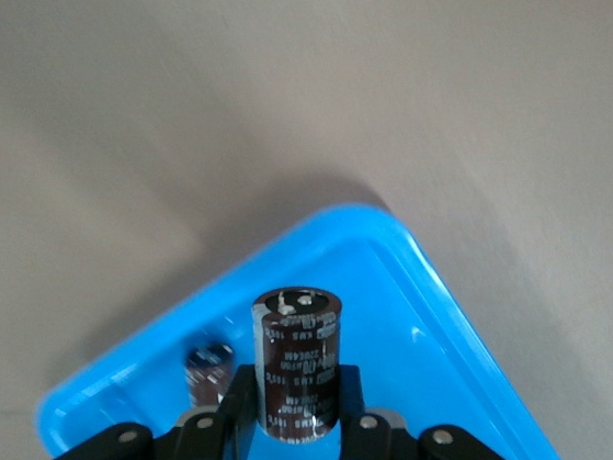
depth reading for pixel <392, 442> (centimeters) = 10.9
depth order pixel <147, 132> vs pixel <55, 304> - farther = pixel <55, 304>
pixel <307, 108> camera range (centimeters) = 22.4
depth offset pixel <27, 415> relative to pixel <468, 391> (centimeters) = 4.1
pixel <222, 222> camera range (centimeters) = 24.6
